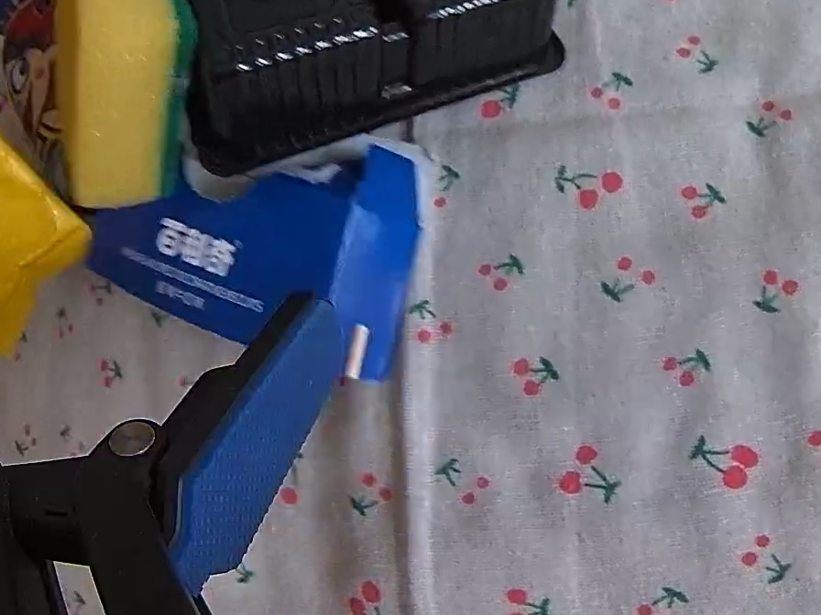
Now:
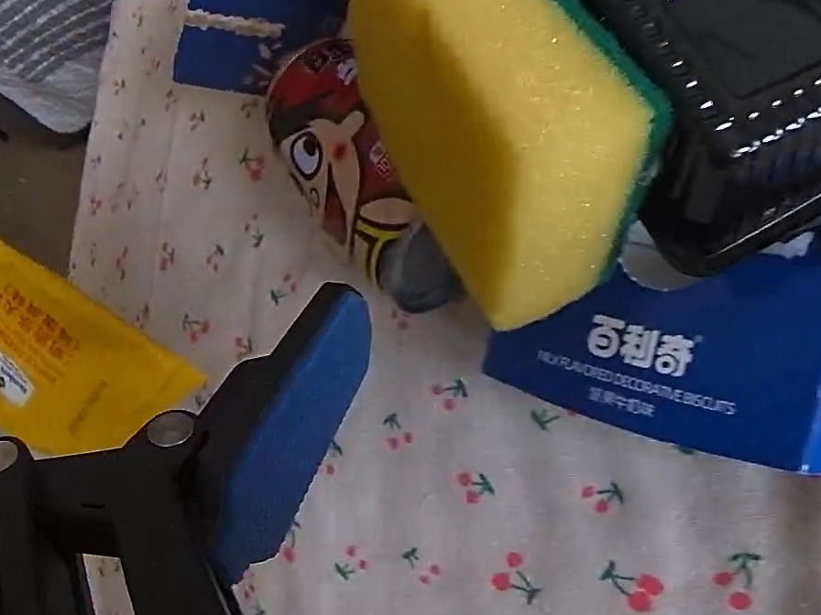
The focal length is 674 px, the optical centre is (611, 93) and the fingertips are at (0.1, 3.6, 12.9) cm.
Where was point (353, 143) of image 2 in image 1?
[48, 67]
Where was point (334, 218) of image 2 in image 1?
[28, 123]
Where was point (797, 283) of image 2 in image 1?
[316, 205]
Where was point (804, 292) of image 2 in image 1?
[321, 213]
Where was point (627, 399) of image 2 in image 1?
[184, 293]
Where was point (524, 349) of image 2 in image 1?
[112, 243]
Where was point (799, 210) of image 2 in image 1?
[315, 142]
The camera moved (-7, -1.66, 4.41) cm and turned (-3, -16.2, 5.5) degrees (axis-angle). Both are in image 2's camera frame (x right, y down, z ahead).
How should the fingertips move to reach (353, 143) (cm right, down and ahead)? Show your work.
Same point in image 1: (48, 67)
Lens distortion: too large to triangulate
Depth ≈ 17.8 cm
Right of the camera ≈ -7.2 cm
Down from the camera ≈ 1.4 cm
From the fingertips = (right, down, depth) - fingertips = (-7.2, 1.4, 17.8) - (0.1, 3.6, 12.9) = (-7.3, -2.2, 4.9) cm
Between the fingers? no
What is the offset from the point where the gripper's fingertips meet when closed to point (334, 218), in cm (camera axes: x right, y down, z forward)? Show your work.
Same point in image 1: (28, 123)
Lens distortion: too large to triangulate
Depth ≈ 17.4 cm
Right of the camera ≈ -7.7 cm
Down from the camera ≈ 3.5 cm
From the fingertips = (right, down, depth) - fingertips = (-7.7, 3.5, 17.4) - (0.1, 3.6, 12.9) = (-7.8, -0.1, 4.5) cm
Between the fingers? no
